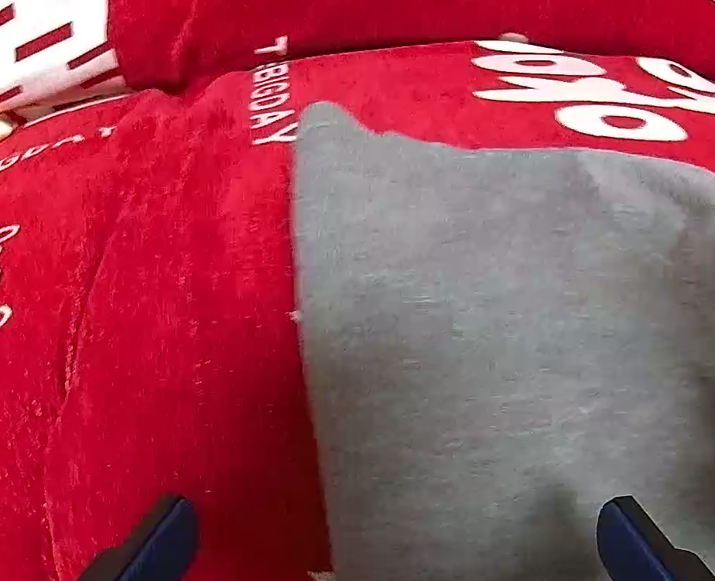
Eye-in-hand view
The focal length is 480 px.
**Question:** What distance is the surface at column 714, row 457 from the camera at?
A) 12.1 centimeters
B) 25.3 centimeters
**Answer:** A

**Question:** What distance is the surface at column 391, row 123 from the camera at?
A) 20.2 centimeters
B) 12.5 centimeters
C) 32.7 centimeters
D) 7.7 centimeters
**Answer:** C

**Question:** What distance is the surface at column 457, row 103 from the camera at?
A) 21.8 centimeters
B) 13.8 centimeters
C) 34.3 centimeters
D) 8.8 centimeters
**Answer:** C

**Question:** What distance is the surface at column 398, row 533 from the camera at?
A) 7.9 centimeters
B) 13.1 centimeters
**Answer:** B

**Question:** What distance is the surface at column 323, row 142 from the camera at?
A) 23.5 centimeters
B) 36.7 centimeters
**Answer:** A

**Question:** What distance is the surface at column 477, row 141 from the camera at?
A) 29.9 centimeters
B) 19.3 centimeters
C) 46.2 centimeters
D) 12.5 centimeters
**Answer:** A

